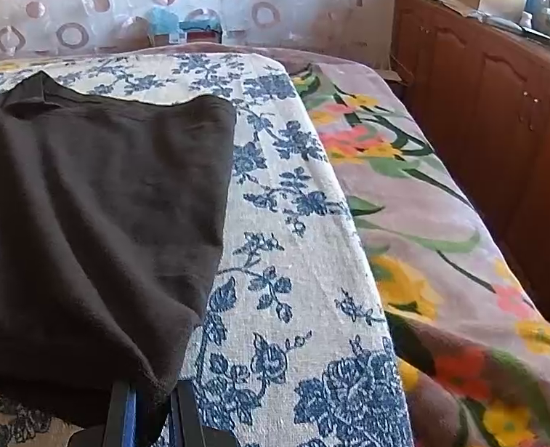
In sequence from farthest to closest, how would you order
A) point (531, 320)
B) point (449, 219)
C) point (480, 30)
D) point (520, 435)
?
point (480, 30) > point (449, 219) > point (531, 320) > point (520, 435)

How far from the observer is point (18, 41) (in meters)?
1.905

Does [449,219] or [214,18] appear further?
[214,18]

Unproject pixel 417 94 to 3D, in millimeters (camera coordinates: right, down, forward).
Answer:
(686, -600, 1994)

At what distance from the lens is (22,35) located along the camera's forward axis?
6.201ft

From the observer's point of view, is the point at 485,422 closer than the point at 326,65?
Yes

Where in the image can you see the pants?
(9, 212)

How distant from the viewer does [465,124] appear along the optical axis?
165.6cm

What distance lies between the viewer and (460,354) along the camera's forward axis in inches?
15.36

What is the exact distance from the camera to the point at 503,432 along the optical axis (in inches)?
12.10

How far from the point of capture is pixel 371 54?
222.9cm

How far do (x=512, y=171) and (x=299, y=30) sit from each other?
122.7cm

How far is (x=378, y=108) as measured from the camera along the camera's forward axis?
1.222 meters

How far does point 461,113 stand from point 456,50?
25.3 centimetres

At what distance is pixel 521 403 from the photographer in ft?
1.079

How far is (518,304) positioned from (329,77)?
105.7 centimetres

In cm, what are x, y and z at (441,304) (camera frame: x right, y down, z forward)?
(21.7, 9.4, 55.0)

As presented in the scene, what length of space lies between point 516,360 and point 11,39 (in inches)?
94.14
